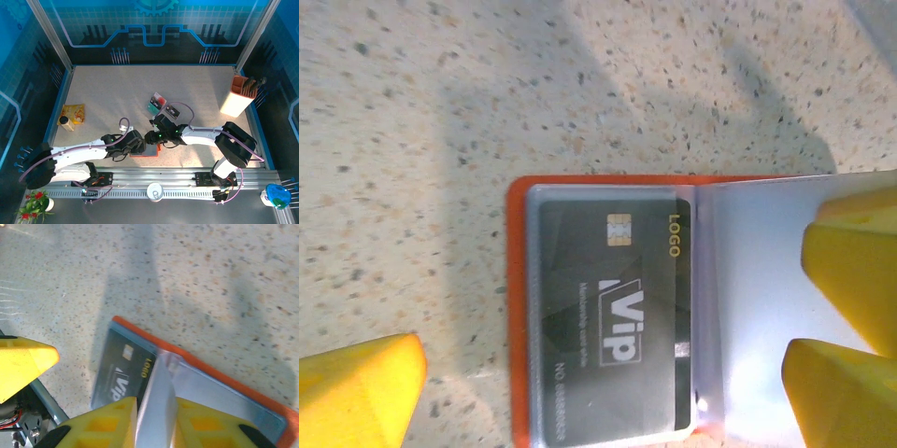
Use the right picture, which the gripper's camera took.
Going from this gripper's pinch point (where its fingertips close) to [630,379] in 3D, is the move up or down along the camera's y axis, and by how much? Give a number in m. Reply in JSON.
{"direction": "down", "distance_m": 0.021}

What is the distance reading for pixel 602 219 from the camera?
4.93 inches

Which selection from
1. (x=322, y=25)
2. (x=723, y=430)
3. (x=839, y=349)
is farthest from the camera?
(x=723, y=430)

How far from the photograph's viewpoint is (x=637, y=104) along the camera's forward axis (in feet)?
0.46

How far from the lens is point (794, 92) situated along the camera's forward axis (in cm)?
15.4

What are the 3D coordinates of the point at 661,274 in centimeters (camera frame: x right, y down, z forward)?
(2.3, 1.8, 13.0)

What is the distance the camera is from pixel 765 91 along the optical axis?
0.15m

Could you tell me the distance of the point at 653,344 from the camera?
130mm

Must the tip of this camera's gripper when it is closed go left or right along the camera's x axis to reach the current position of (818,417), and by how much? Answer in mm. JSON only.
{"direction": "right", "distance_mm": 47}

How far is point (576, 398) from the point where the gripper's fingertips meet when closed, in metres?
0.04

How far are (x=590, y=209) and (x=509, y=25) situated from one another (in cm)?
7.2

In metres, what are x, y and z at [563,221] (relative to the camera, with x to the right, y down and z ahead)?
(-0.011, -0.001, 0.123)

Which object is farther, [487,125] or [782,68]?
[782,68]

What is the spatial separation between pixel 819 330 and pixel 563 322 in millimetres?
91

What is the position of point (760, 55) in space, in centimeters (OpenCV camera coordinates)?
(6.7, -7.0, 15.0)

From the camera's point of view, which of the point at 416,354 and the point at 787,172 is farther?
the point at 787,172

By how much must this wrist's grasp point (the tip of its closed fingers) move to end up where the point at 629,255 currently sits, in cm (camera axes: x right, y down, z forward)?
(1.0, -2.3, 3.4)

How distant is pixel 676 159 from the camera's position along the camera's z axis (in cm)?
14.3

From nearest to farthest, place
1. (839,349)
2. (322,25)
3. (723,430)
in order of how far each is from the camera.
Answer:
1. (839,349)
2. (322,25)
3. (723,430)

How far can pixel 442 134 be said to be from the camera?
0.12 m

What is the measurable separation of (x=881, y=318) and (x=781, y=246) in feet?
0.17

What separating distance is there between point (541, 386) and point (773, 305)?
3.43 inches

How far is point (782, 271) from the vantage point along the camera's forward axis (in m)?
0.13

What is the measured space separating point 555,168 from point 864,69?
0.477ft

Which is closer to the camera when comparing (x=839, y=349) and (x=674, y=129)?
(x=839, y=349)

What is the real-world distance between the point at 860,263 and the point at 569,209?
3.22 inches

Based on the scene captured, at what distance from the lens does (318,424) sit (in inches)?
2.40
